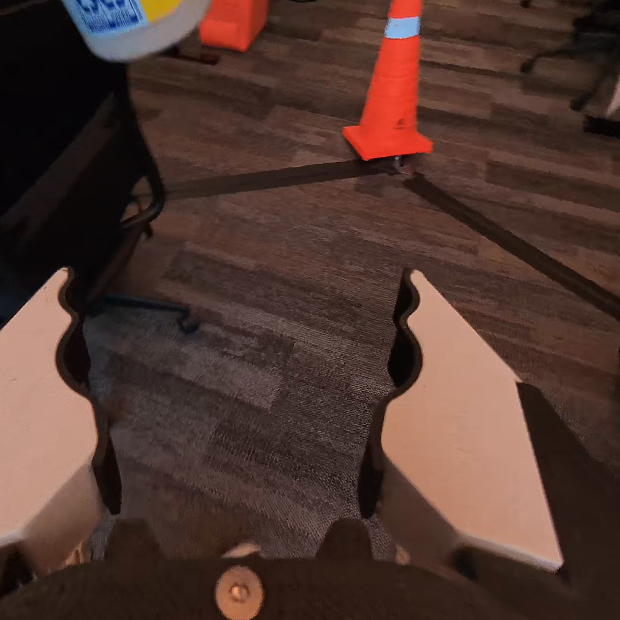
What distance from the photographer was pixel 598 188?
196.2 cm

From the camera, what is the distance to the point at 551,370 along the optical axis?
1405 millimetres

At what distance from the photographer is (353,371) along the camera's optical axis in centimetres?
130.4

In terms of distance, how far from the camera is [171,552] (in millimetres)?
957

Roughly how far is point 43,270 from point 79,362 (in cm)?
74.7

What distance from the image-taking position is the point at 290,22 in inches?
104.77

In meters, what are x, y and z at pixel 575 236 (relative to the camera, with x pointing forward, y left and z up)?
(1.771, -0.968, 0.280)

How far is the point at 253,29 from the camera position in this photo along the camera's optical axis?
2.386 meters

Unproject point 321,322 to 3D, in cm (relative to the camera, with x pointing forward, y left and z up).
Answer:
(139.1, -2.4, -3.8)

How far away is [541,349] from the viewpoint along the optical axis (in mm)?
1446

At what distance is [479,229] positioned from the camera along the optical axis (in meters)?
1.729

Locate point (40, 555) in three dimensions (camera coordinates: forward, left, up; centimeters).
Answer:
(5.8, 4.0, -3.7)

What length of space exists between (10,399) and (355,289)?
1.431m

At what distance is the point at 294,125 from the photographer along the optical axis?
2.017 metres
